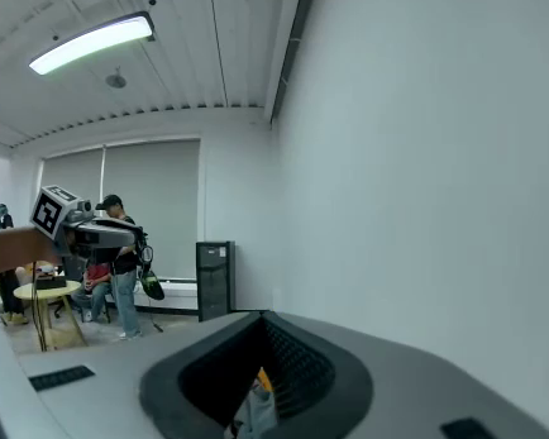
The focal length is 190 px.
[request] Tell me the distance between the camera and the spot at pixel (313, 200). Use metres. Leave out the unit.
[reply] 1.18
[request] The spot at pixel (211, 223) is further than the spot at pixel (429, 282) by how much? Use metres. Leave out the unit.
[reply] 1.96
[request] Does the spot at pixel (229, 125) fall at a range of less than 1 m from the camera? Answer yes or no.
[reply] no
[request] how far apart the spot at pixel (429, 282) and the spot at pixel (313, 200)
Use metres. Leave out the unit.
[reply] 0.87
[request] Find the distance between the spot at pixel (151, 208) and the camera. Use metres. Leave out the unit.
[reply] 2.35
